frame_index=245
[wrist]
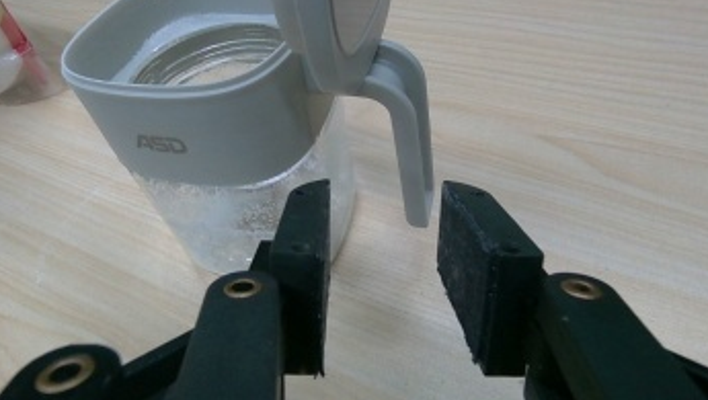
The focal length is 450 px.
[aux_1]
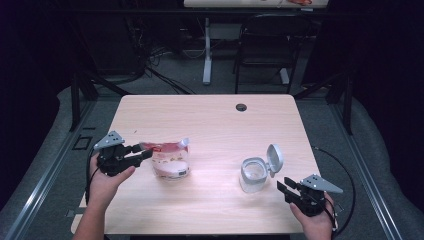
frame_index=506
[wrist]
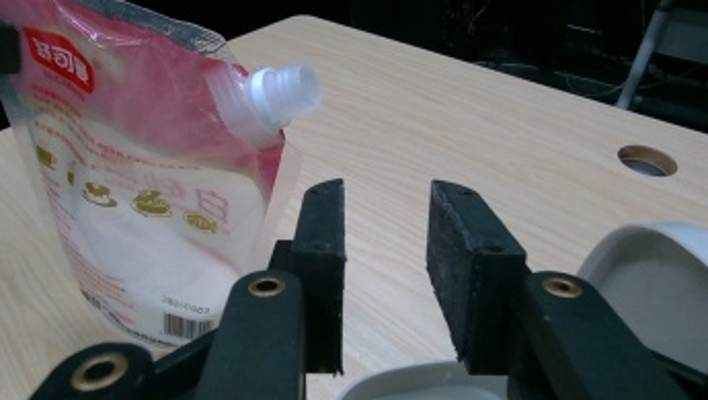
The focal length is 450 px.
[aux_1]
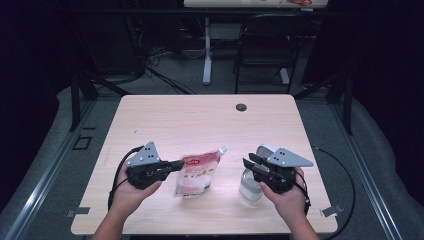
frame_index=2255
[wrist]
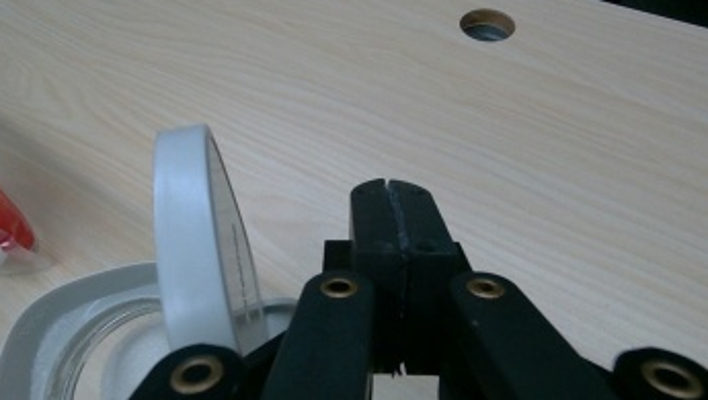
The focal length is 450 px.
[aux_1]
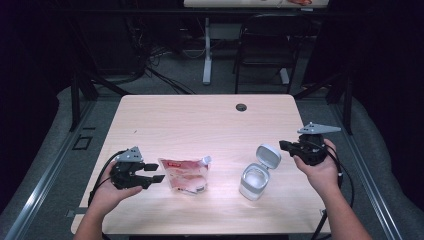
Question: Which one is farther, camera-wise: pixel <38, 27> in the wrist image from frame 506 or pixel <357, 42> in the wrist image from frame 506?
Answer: pixel <357, 42> in the wrist image from frame 506

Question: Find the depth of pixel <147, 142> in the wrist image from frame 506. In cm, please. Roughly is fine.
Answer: 17 cm

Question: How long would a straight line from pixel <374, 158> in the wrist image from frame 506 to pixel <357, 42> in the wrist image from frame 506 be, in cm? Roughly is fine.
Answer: 28 cm

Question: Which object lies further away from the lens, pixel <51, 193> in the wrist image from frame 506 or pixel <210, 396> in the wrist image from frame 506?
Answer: pixel <51, 193> in the wrist image from frame 506

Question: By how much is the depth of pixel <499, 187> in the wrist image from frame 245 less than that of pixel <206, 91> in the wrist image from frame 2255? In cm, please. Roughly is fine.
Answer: 16 cm

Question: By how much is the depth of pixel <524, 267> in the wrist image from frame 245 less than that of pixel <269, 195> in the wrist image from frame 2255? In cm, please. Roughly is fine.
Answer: 24 cm

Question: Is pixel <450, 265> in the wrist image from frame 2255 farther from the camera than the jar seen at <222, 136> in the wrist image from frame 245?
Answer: no

